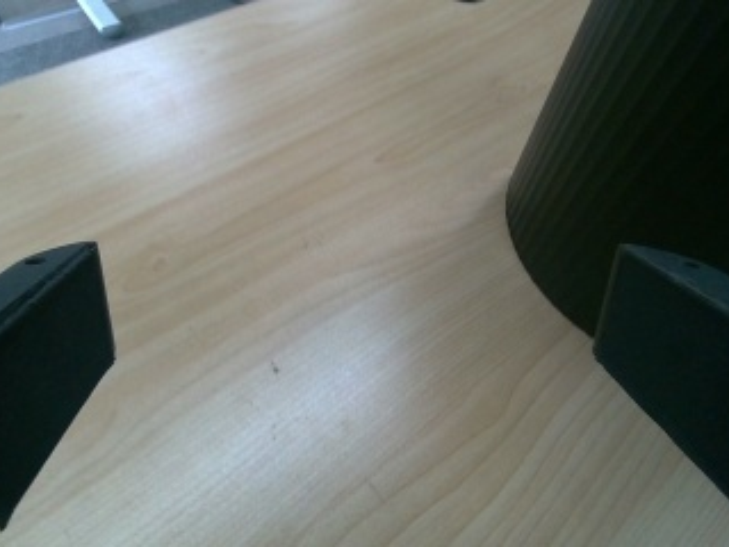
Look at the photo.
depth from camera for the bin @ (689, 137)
0.196m.
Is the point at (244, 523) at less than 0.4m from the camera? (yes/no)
Yes.
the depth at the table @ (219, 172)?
0.312m.
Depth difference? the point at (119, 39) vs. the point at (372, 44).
0.956m.
